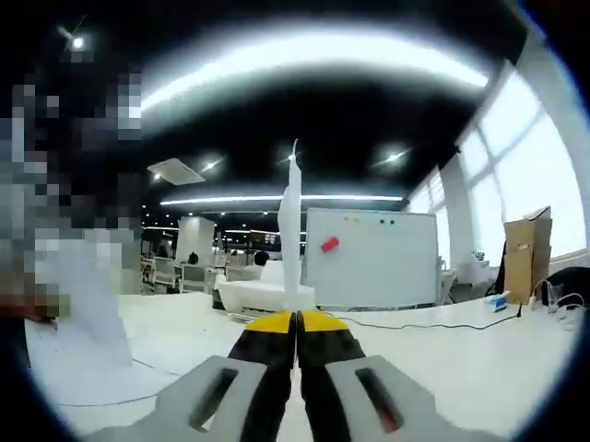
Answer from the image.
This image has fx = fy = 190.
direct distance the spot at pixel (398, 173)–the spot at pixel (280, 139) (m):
2.45
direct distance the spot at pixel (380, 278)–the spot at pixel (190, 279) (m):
2.96
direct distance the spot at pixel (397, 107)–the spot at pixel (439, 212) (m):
1.86
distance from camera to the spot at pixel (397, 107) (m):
1.97
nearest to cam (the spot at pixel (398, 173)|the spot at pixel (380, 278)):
spot at pixel (380, 278)
